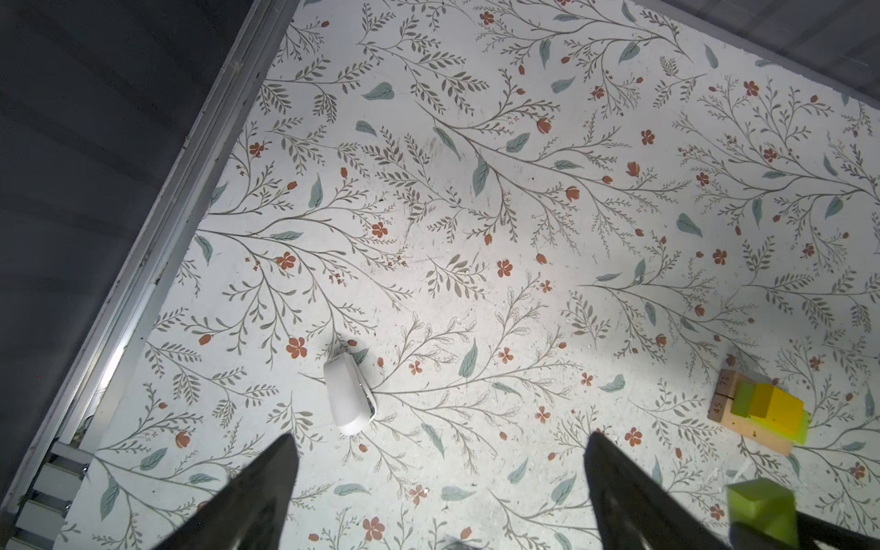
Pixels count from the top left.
Query: Is the green block at (759,499) rightward of where the gripper currently is?
Result: yes
Query: Say how far the tool tip is from the yellow cube at (774,407).
Result: Around 34.7 centimeters to the yellow cube at (774,407).
Query: For alignment with the green block at (759,499), how much vertical motion in the tool frame does the gripper need?
Result: 10.0 centimeters down relative to the gripper axis.
Query: What is the projected distance from the fingertips to the green block at (759,499) along the approach direction?
Result: About 4.2 centimeters.
